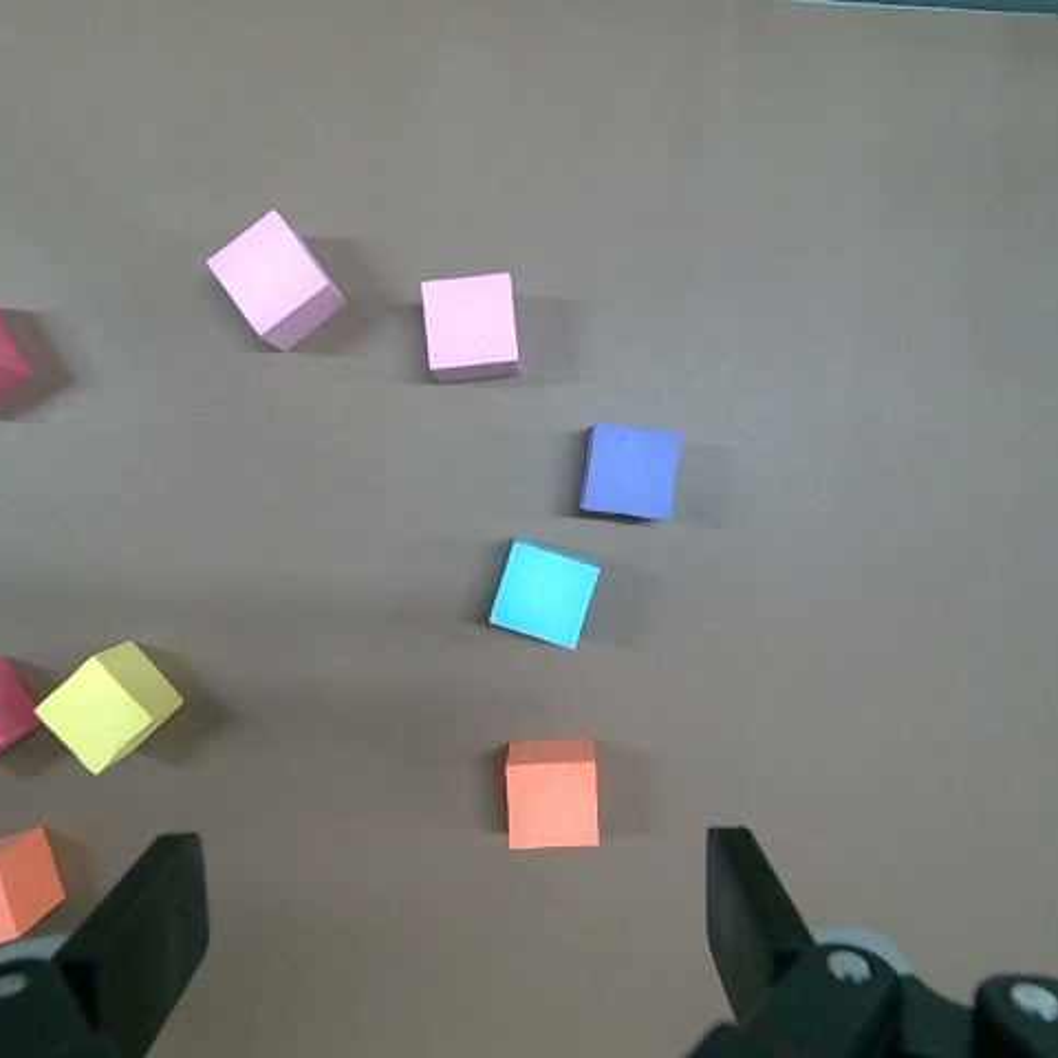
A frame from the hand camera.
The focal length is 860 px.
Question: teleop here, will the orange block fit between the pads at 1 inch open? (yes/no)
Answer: No.

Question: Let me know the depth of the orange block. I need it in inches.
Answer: Roughly 22.9 inches from the viewpoint.

